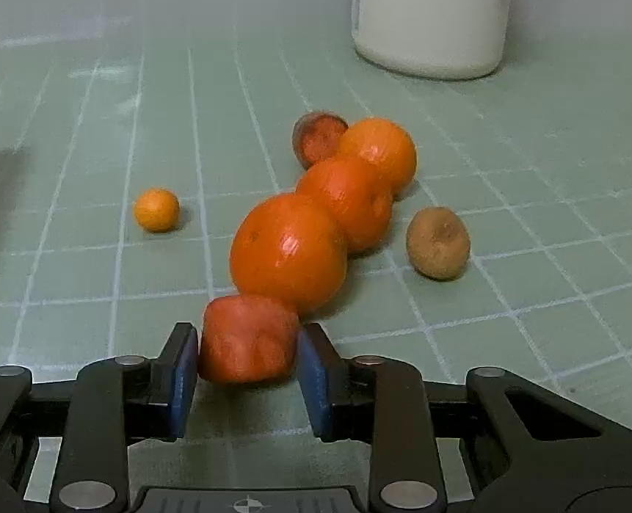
What's the straight distance from the dark reddish fruit at (317, 136) over to the tiny orange at (155, 210)? Give it in m.
0.089
What depth would a depth sensor at the camera report for the spot at (292, 345)? Give it in m.
0.167
What is the distance between the camera and the brown fruit at (438, 243)? Give it in m.
0.207
In this image, which is closer: the tiny orange at (155, 210) or the dark reddish fruit at (317, 136)?
tiny orange
Which is the closer of the two, the spot at (153, 106) or the small reddish-orange fruit at (249, 343)?
small reddish-orange fruit at (249, 343)
